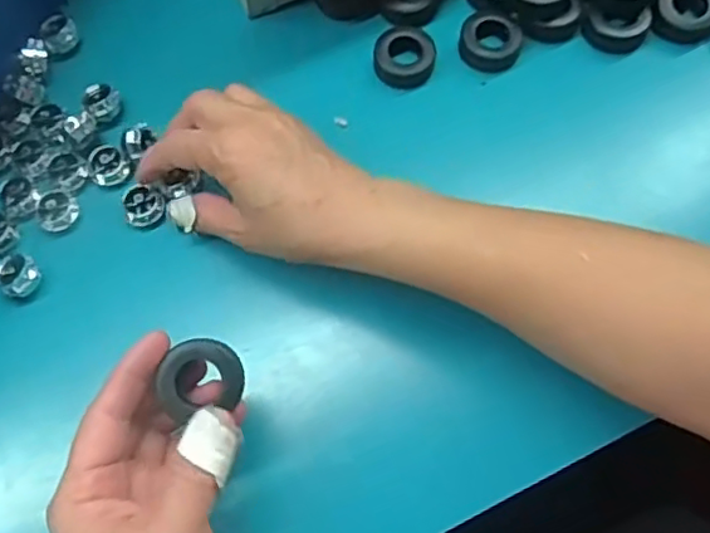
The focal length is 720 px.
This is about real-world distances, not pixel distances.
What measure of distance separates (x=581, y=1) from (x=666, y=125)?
97 millimetres

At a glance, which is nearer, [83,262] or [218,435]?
[218,435]

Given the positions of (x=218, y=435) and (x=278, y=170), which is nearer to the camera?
(x=218, y=435)

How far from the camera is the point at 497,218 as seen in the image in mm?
350

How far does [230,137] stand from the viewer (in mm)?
360

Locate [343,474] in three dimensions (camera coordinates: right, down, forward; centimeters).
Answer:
(-0.7, 10.7, 37.3)

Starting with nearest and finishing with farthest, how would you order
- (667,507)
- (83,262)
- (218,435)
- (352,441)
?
1. (218,435)
2. (352,441)
3. (83,262)
4. (667,507)

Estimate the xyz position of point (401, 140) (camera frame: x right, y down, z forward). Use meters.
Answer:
(0.028, -0.079, 0.450)

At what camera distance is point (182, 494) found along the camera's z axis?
0.912 feet

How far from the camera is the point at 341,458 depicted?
375 mm

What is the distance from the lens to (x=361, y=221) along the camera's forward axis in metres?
0.347

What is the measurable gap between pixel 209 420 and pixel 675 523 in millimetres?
370

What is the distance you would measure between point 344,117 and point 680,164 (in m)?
0.203

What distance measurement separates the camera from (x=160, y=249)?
414mm

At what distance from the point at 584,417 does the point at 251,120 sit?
22.0cm

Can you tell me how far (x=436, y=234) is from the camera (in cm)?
34.1

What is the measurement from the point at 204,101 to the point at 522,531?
15.84 inches

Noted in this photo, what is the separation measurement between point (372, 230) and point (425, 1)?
0.704 feet

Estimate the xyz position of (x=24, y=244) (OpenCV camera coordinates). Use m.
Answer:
(-0.197, -0.013, 0.412)

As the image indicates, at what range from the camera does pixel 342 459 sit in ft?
1.229

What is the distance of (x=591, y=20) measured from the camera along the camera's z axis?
1.553 ft

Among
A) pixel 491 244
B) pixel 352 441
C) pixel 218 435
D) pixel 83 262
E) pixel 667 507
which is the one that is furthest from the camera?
pixel 667 507

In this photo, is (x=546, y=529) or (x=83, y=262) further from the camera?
(x=546, y=529)
